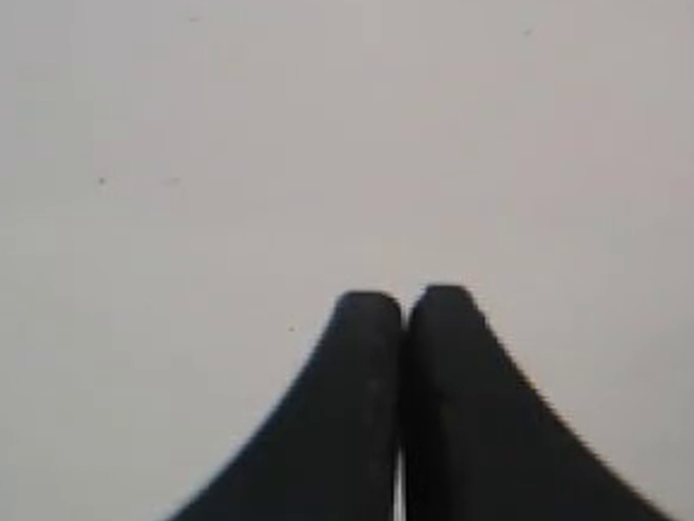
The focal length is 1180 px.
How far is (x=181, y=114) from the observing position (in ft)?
1.614

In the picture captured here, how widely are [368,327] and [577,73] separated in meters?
0.453

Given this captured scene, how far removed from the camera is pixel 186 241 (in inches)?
16.85

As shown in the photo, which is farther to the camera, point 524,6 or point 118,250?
point 524,6

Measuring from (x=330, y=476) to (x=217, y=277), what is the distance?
333 millimetres

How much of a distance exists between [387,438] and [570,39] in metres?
0.502

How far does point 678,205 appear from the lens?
0.462m

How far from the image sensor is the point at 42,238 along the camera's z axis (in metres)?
0.426

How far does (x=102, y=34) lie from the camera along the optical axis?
0.541 m

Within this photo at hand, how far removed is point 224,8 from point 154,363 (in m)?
0.243

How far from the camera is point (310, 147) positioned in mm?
478

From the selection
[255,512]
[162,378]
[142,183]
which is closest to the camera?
[255,512]

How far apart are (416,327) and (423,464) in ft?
0.043

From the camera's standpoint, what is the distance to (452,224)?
1.456 feet

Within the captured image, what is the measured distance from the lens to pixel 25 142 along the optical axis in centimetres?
47.1

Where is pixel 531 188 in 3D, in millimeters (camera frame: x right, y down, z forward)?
(73, -28, 464)

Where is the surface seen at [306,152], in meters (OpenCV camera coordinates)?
(-0.017, -0.043, 0.475)

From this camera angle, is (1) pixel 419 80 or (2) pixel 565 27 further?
(2) pixel 565 27

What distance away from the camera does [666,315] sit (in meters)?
0.409

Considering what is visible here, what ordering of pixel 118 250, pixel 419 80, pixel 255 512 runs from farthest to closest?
pixel 419 80, pixel 118 250, pixel 255 512

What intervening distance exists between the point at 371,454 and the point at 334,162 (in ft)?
1.279

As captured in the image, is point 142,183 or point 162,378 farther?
point 142,183

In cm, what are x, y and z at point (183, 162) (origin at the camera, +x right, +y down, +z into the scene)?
(-6.4, -3.9, 46.6)
